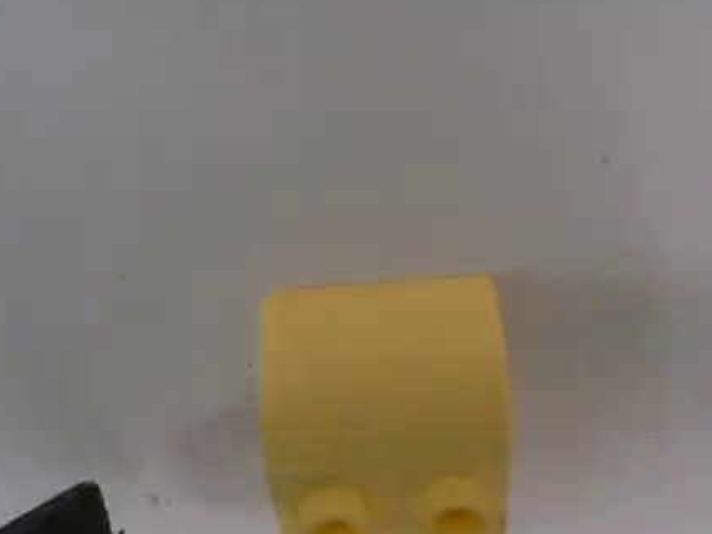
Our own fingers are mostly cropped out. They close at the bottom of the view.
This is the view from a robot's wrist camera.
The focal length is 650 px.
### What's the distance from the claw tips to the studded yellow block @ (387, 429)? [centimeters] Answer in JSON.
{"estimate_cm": 2.3}

